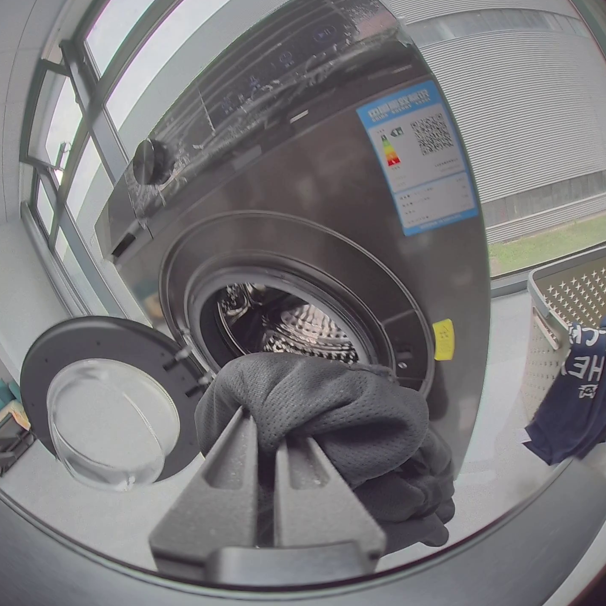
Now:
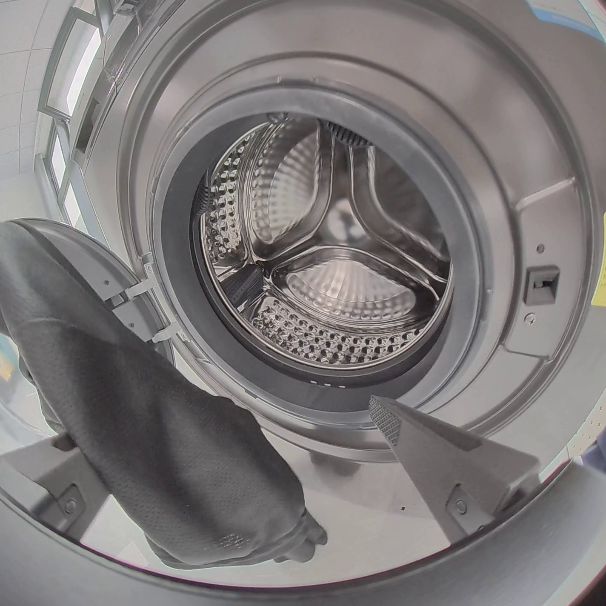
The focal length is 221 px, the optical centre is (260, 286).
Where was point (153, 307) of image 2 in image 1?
[194, 363]
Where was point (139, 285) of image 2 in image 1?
[183, 351]
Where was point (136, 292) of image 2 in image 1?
[182, 356]
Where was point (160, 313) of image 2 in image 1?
[199, 366]
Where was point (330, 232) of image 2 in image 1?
hidden
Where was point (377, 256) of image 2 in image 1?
hidden
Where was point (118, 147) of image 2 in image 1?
[157, 269]
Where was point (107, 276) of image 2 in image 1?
[162, 350]
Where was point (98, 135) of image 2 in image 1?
[134, 254]
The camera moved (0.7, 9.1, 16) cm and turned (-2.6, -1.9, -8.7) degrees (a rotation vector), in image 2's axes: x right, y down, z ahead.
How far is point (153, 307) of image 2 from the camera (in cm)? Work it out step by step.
Match in image 1: (194, 363)
Lens distortion: too large to triangulate
Depth by eye ≈ 30.7 cm
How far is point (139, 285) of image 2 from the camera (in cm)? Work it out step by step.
Match in image 1: (183, 351)
Lens distortion: too large to triangulate
Depth by eye ≈ 29.0 cm
